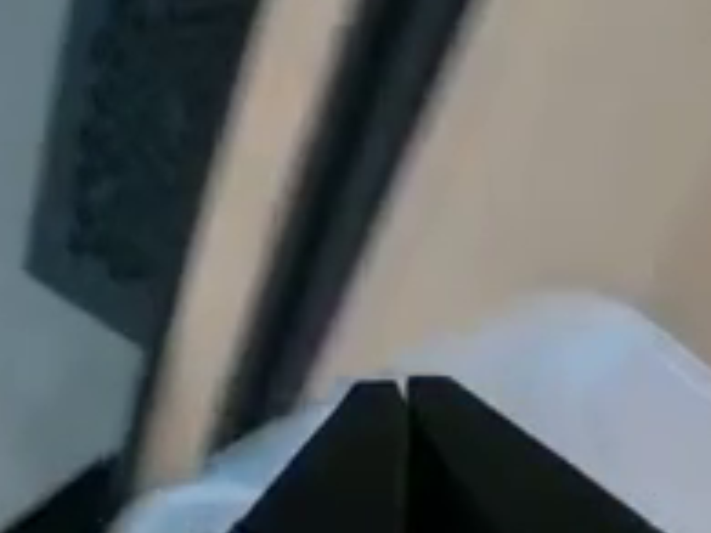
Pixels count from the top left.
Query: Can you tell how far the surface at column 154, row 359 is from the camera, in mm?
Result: 290mm.
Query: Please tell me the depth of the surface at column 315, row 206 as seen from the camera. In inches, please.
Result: 9.4in.
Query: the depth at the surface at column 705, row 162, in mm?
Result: 175mm.
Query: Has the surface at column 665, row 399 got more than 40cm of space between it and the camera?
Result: No.
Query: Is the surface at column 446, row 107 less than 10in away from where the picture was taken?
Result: Yes.
